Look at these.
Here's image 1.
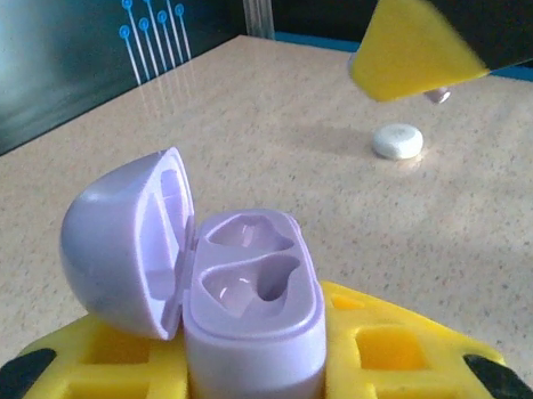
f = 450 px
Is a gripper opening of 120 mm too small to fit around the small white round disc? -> no
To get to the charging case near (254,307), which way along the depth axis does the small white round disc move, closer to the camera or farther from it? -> closer
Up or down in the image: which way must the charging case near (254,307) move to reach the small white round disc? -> up
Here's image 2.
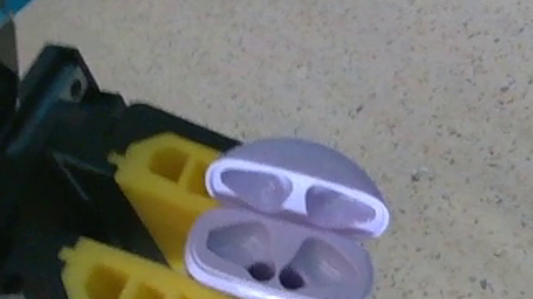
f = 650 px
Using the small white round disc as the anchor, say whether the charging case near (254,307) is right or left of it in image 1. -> left
